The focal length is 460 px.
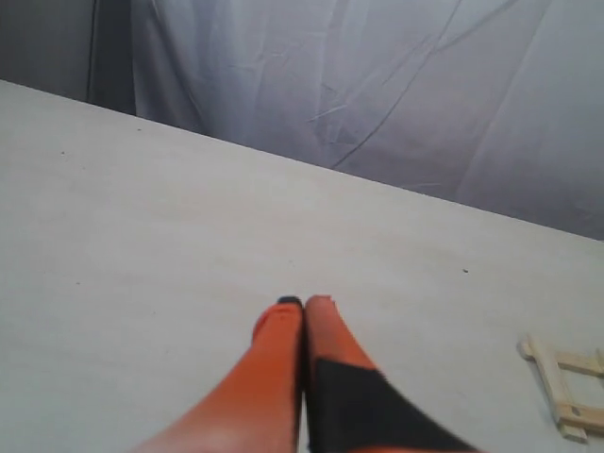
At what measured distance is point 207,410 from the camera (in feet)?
0.225

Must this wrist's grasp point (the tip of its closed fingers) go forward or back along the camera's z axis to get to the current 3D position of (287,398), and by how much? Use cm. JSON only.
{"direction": "back", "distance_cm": 4.7}

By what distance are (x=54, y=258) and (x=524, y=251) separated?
1.902 feet

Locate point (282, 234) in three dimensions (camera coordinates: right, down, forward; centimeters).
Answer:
(-2.0, 3.2, 51.5)

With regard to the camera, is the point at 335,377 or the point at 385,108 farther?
the point at 385,108

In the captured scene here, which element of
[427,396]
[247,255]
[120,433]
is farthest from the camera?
[247,255]

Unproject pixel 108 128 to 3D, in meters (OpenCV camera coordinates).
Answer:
(-0.254, -0.101, 0.617)

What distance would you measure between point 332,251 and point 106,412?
0.284 m

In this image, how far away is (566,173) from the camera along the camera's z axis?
83.1cm

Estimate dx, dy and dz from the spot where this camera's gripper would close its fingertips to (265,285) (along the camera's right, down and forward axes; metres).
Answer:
(-0.034, 0.043, 0.313)

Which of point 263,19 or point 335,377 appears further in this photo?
point 263,19

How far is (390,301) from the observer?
1.524ft

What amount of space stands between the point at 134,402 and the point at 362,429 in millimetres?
276

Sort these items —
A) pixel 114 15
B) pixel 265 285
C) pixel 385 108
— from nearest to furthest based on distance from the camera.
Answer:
pixel 265 285
pixel 385 108
pixel 114 15

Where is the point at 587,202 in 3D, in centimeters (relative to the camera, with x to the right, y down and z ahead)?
(52.3, -0.5, 85.6)

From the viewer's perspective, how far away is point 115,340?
0.335 metres

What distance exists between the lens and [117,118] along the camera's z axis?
0.653 metres

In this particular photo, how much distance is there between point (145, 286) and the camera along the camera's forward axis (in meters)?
0.388

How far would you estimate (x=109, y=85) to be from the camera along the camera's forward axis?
0.994 meters

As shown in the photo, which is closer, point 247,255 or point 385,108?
point 247,255

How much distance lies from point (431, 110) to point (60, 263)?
619 mm

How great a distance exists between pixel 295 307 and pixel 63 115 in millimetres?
609

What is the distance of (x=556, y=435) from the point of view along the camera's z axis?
0.372m

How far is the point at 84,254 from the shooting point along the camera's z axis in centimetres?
40.1

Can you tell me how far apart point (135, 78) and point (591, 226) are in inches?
36.63

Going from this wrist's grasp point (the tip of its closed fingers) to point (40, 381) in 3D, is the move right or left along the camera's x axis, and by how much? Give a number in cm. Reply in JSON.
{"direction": "left", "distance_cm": 16.4}

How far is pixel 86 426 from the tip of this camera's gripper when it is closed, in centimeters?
22.5
